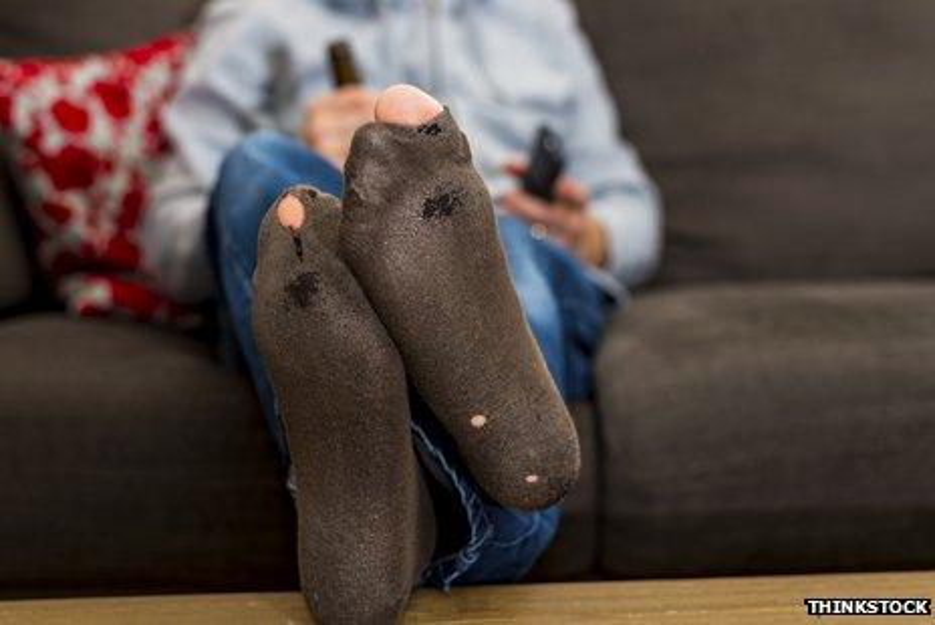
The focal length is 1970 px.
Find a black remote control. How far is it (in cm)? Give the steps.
Location: (545, 164)
Edges: (539, 196), (549, 128)
Span in the image = sqrt((549 - 539)**2 + (196 - 128)**2) = 69 px
Actual span ~ 7.0 cm
Depth = focal length * actual span / span in the image = 1970 * 7.0 / 69 = 199.9 cm
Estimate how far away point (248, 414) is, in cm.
173.7
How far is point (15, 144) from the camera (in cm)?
210.1
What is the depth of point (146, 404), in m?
1.743
